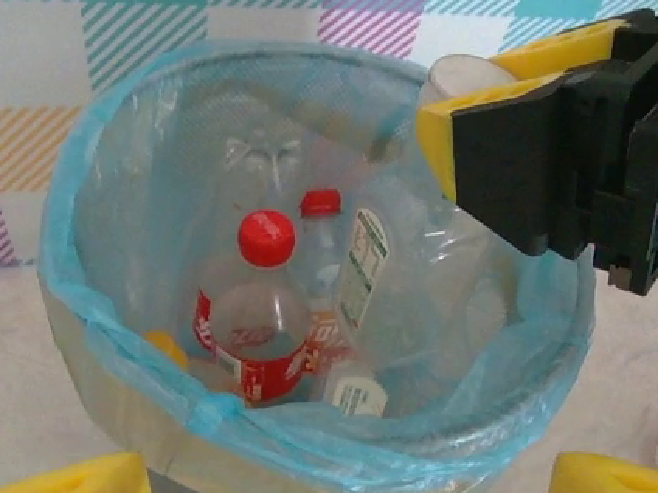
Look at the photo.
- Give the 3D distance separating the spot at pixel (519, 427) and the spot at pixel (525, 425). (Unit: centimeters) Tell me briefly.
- I'd say 0.3 cm.
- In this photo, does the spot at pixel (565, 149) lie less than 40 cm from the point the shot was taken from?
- yep
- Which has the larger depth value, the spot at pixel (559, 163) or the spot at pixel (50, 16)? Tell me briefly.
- The more distant is the spot at pixel (50, 16).
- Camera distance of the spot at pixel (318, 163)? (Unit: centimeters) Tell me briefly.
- It's 43.2 cm away.
